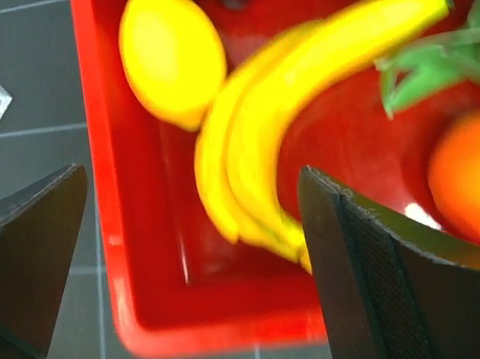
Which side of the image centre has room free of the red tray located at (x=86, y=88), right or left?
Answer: Right
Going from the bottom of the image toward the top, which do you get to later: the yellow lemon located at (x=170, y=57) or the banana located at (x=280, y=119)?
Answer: The yellow lemon
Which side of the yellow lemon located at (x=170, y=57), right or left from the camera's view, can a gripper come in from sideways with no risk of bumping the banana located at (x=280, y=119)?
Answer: Left
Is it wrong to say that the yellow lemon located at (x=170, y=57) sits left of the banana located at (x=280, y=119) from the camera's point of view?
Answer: No
